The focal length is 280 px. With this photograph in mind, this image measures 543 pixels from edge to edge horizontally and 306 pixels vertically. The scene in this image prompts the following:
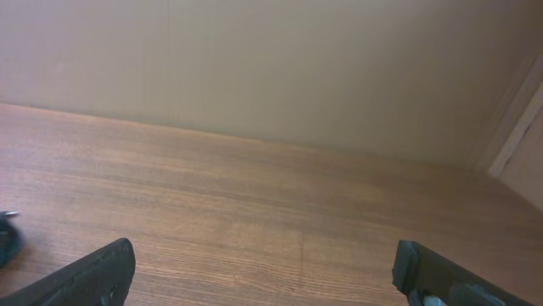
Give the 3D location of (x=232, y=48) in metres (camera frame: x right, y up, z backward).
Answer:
(-0.073, 0.210, -0.557)

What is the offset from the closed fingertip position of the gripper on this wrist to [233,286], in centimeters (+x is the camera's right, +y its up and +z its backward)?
(-3.6, -10.5, -19.1)

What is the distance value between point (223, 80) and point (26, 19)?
1.328 ft

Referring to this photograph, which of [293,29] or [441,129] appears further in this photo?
[441,129]

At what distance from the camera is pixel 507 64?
1.813 feet

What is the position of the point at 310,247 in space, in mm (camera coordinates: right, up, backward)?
(54, -122, -351)

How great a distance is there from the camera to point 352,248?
1.182 ft

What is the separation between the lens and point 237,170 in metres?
0.495

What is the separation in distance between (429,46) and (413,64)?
0.042m

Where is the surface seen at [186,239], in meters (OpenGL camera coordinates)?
(-0.100, -0.106, -0.334)

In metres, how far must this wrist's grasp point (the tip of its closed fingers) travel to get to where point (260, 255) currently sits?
0.250

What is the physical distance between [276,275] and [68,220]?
261 mm

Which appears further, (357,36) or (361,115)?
(361,115)

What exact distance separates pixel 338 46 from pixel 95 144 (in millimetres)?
504

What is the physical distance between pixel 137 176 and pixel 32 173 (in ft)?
0.477

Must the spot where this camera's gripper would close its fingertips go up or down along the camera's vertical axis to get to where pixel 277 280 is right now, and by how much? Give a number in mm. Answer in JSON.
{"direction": "down", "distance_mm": 105}

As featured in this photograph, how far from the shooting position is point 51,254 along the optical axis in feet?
0.946

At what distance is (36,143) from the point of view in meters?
0.482

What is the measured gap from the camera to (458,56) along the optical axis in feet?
1.801

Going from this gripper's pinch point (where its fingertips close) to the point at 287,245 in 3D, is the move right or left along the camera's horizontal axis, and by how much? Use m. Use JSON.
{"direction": "right", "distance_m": 0.024}

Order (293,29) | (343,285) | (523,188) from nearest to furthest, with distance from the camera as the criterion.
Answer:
(343,285), (293,29), (523,188)

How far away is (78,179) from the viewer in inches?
16.07

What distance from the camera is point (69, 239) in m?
0.310

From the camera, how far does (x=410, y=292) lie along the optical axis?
86 millimetres

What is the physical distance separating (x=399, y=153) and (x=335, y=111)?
18.7 cm

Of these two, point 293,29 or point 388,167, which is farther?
point 388,167

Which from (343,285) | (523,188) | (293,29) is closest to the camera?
(343,285)
